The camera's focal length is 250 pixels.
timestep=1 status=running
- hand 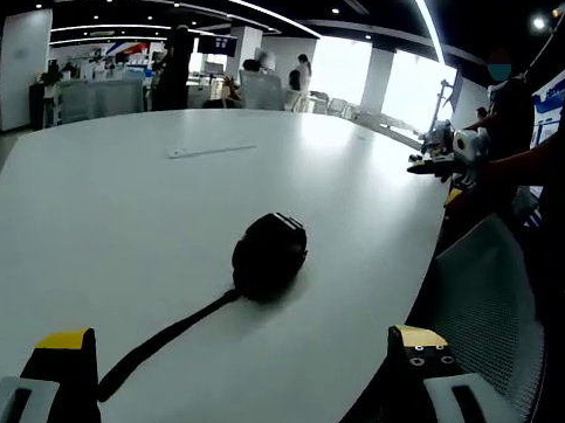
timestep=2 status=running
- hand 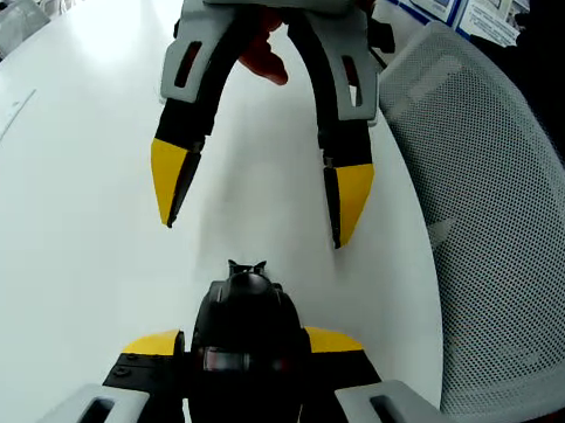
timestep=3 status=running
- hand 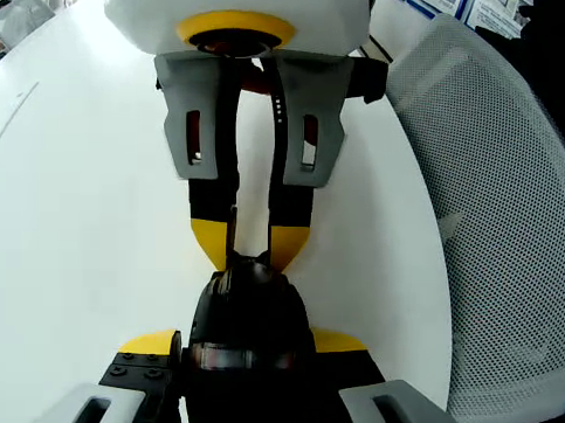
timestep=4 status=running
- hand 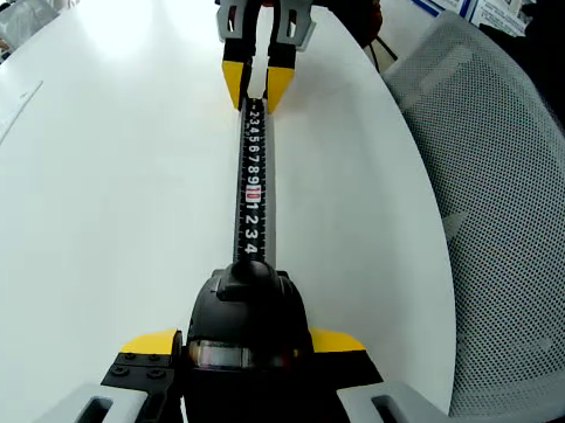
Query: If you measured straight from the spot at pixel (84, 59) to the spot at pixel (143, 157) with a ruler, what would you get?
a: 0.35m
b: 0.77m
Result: a
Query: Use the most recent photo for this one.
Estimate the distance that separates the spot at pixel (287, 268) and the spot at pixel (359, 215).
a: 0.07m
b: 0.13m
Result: a
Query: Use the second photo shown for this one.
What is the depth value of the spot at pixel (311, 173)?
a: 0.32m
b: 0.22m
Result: b
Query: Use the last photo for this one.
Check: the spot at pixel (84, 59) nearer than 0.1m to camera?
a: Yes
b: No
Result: b
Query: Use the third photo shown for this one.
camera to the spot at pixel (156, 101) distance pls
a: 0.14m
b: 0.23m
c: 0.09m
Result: b
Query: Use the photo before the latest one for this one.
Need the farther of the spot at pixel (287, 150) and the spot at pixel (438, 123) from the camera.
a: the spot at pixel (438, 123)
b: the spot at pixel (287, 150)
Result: a
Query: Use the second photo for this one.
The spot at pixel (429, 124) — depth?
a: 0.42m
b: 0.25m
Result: b
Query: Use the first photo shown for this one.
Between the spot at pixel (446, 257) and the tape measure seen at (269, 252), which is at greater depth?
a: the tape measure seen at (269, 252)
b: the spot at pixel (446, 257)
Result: b
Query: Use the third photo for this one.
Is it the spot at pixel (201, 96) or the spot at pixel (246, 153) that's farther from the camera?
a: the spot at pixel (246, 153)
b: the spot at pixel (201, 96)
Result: a
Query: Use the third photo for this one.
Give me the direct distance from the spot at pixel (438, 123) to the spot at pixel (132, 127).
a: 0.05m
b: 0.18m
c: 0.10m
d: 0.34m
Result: d
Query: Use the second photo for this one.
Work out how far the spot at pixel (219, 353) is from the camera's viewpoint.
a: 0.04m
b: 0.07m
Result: b
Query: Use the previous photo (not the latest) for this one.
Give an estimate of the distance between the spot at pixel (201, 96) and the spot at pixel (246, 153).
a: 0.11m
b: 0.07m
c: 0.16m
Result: a
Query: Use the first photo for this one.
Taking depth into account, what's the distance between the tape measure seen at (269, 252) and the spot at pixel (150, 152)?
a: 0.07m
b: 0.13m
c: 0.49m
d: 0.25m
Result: c
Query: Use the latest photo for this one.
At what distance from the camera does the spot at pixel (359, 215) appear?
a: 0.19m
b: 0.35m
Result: a
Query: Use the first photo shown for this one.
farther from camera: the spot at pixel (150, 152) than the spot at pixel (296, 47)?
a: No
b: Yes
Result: a
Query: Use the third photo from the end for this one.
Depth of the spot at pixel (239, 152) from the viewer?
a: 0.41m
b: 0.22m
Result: b
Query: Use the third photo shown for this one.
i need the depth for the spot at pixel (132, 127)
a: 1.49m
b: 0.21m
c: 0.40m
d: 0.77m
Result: b
